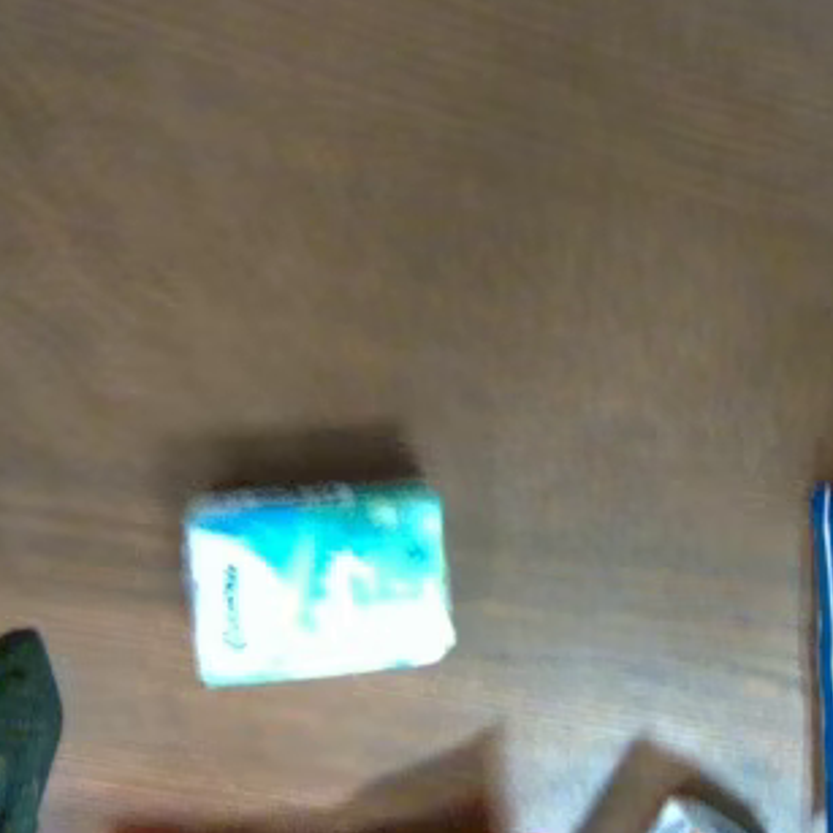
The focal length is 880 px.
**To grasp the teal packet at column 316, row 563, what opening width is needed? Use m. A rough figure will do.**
0.08 metres.

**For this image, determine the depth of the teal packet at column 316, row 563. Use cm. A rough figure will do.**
26 centimetres.

